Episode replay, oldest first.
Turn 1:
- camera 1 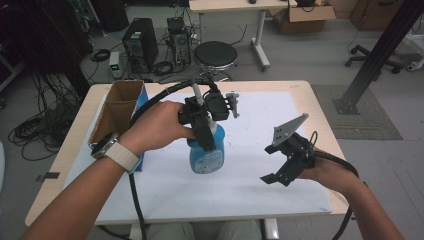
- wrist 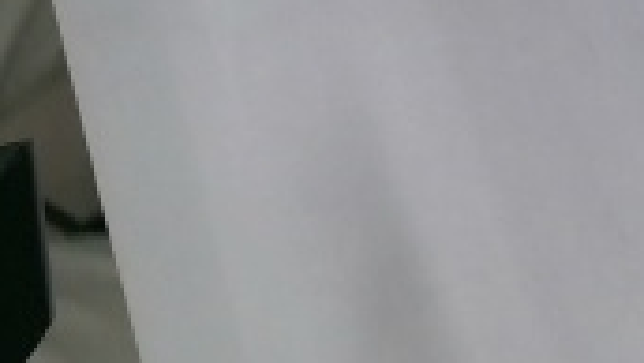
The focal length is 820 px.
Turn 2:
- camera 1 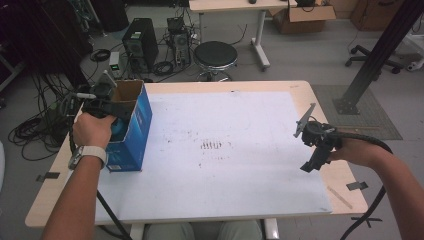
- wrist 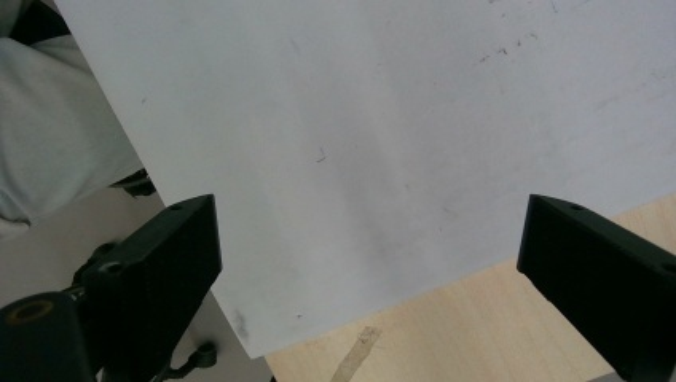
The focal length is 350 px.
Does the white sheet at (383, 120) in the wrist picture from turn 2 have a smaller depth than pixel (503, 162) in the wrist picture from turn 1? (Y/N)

Y.

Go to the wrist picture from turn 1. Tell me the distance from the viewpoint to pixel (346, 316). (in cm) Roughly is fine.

23 cm.

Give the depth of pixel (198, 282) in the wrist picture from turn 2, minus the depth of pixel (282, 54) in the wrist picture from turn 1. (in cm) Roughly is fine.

-17 cm.

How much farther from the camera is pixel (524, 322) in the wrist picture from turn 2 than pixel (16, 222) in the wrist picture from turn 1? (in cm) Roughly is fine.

14 cm.

